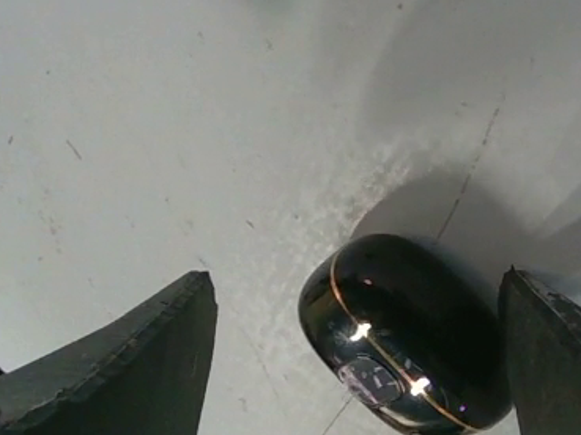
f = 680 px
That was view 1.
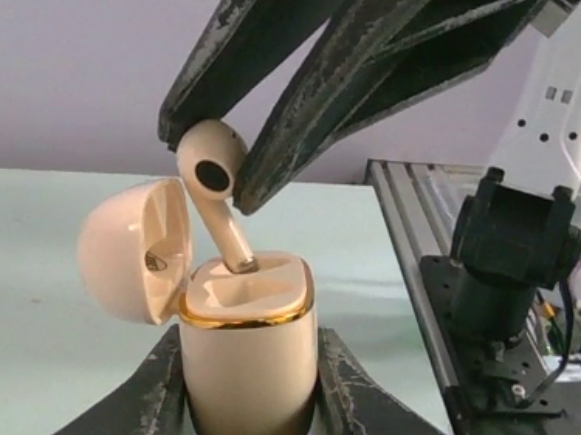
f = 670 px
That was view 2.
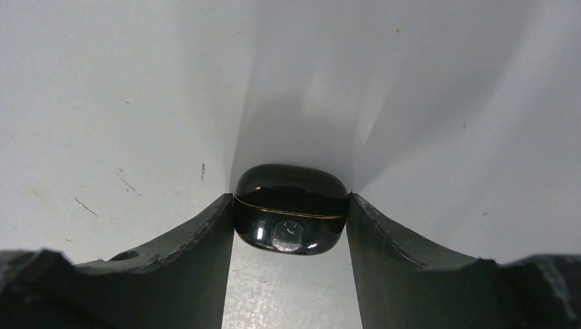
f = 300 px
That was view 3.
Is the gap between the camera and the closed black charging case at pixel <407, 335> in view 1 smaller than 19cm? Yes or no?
Yes.

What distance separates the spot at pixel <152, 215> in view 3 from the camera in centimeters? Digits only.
15.7

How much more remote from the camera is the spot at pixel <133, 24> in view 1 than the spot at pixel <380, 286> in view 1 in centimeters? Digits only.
3.0

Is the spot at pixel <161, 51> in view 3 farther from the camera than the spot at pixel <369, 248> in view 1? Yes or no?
No.

